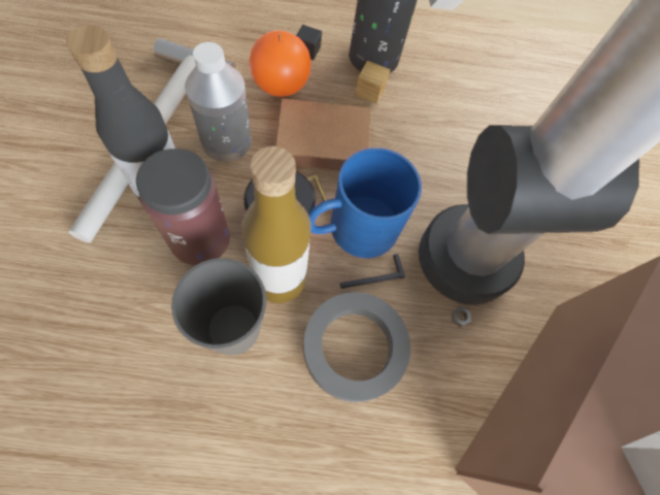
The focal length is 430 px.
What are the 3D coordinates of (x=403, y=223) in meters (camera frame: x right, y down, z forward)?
(0.078, -0.026, 0.463)

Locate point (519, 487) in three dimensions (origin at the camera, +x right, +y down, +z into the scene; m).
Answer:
(0.139, 0.176, 0.319)

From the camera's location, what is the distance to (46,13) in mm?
635

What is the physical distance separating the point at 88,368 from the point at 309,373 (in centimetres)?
22.9

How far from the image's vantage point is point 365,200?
21.75 inches

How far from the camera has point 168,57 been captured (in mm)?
601

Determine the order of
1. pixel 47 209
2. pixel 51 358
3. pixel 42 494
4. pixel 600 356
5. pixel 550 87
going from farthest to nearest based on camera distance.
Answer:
pixel 550 87, pixel 47 209, pixel 51 358, pixel 42 494, pixel 600 356

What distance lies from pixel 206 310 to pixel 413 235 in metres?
0.262

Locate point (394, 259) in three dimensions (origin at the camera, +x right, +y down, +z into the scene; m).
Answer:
(0.078, 0.014, 0.523)

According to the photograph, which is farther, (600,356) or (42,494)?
(42,494)

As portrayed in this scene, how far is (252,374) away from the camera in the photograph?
0.460 m

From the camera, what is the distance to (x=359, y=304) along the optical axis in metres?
0.476

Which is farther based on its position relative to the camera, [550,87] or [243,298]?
[550,87]

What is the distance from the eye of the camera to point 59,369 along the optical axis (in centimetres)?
44.5

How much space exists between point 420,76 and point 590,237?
32.8 centimetres

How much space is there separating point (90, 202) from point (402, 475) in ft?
1.473

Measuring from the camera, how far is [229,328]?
0.473m

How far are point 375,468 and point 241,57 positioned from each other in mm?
566

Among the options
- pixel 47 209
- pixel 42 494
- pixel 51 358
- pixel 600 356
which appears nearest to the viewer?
pixel 600 356

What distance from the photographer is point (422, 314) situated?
1.651 ft

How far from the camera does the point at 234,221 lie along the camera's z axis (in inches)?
20.84

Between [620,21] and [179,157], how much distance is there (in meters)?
0.341
